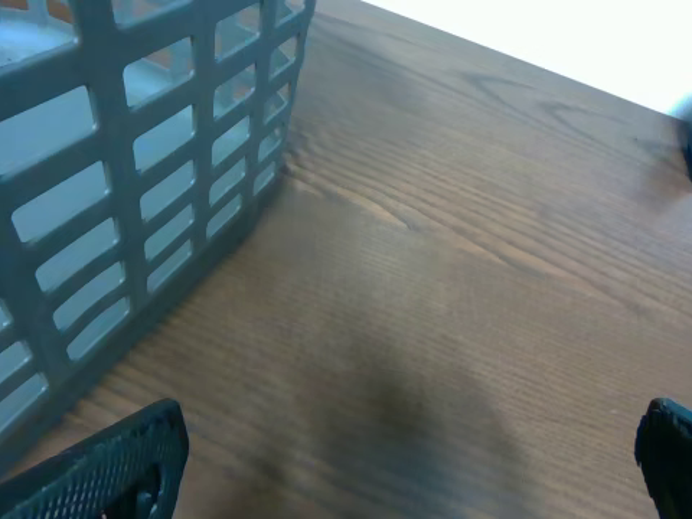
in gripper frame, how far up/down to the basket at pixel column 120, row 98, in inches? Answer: 2.2 inches up
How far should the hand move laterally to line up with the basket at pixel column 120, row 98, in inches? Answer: 2.9 inches left
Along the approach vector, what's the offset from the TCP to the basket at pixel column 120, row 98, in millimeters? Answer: roughly 54 millimeters
